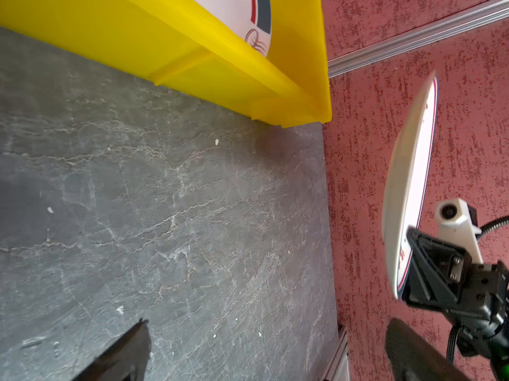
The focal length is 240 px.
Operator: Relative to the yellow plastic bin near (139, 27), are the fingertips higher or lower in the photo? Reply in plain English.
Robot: The fingertips are lower in the photo.
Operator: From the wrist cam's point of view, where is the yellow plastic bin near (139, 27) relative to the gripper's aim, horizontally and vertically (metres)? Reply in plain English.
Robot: 0.074 m left and 0.107 m up to line up with the yellow plastic bin.
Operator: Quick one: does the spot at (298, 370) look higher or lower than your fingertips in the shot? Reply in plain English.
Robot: The spot at (298, 370) is lower in the shot.
